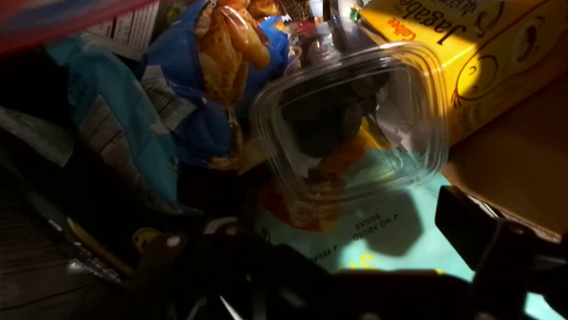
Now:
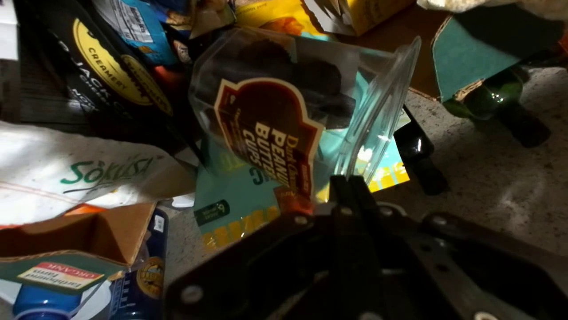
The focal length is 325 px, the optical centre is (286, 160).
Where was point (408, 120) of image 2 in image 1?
hidden
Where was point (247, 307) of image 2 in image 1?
on the gripper
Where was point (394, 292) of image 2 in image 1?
on the gripper
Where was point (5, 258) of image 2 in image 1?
out of view
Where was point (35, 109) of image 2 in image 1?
[23, 287]
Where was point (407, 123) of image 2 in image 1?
hidden
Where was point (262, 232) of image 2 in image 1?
on the gripper
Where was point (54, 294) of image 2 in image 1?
out of view
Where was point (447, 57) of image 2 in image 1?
out of view
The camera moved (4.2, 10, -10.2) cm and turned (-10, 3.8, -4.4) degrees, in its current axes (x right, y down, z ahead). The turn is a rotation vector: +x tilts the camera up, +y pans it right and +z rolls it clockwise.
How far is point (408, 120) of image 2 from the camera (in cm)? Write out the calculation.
Match in image 1: hidden, so can't triangulate
Depth ≈ 48.1 cm
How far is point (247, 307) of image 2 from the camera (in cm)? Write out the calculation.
Match in image 1: it moves with the camera, so can't triangulate
Depth ≈ 8.7 cm
